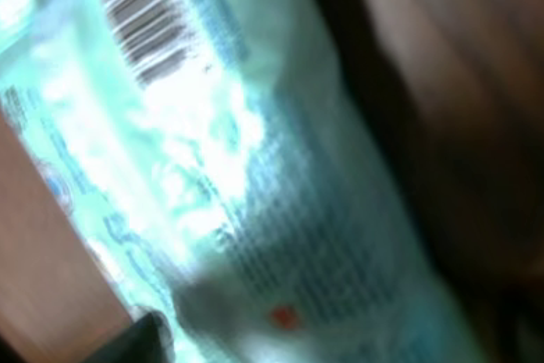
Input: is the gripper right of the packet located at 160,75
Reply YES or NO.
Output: YES
